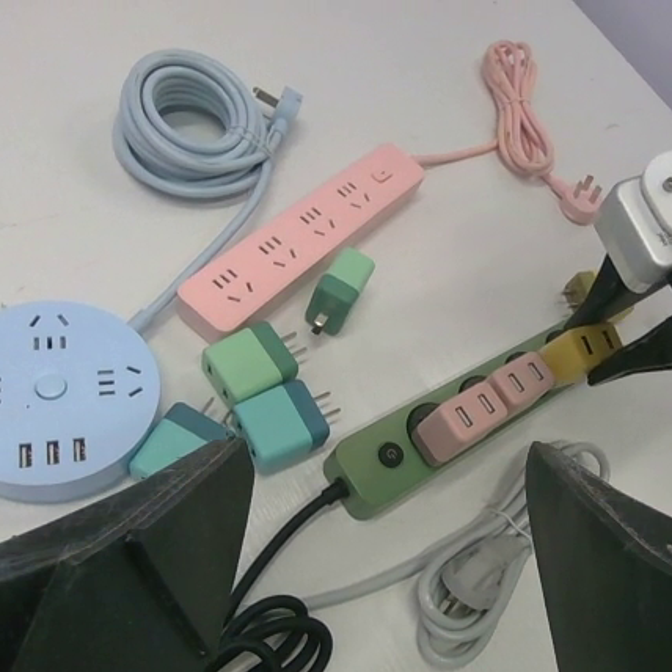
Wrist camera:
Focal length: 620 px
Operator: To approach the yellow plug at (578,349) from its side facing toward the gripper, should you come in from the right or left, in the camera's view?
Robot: left
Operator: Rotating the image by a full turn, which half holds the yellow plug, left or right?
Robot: right
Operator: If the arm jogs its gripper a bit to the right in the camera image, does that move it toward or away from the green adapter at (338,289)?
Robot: away from
